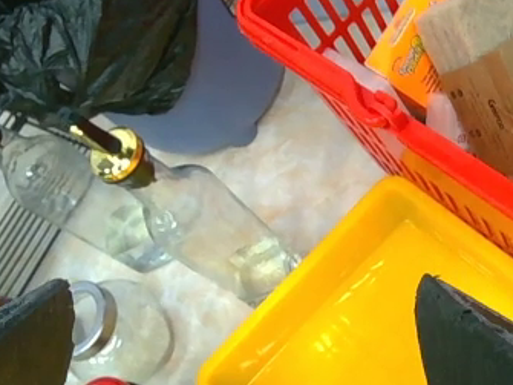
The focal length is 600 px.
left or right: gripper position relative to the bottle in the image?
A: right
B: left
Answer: A: right
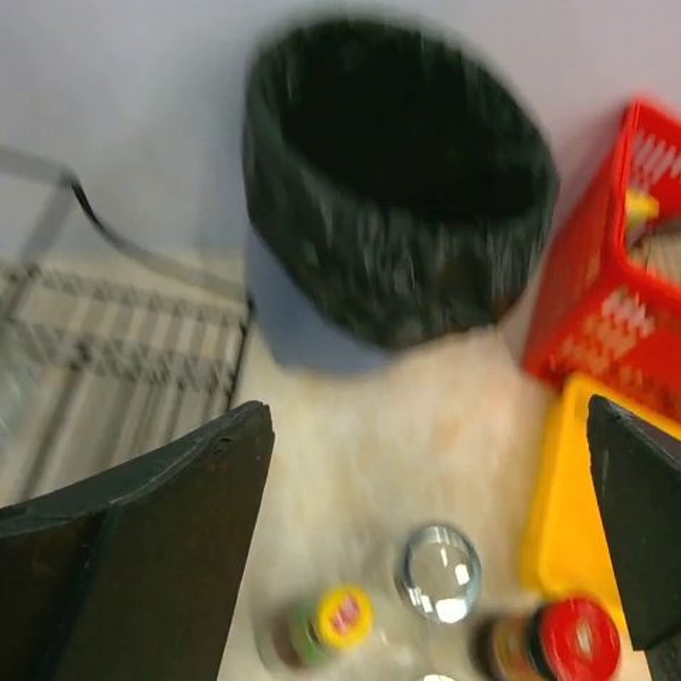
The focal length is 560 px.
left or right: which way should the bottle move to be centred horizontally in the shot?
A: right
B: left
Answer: B: left
